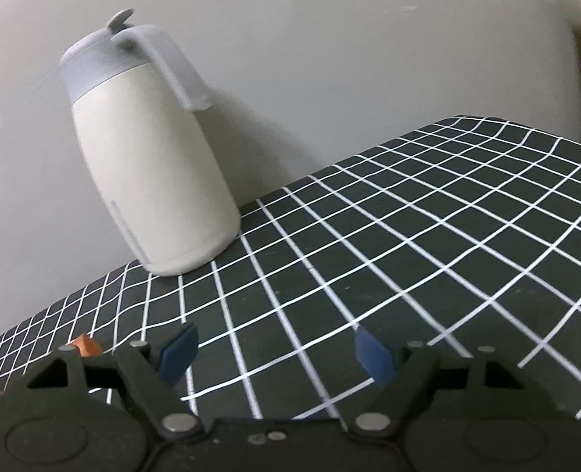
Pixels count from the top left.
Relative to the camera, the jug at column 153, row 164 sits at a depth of 272 millimeters.
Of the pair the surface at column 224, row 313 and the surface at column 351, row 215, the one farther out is the surface at column 351, row 215.
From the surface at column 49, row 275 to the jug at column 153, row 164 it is 302 millimeters.
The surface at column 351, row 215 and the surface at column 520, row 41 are 610 millimeters apart.
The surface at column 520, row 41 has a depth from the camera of 469 millimeters.
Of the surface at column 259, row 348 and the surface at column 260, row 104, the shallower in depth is the surface at column 259, row 348.
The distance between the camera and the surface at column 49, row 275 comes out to 398 millimeters.
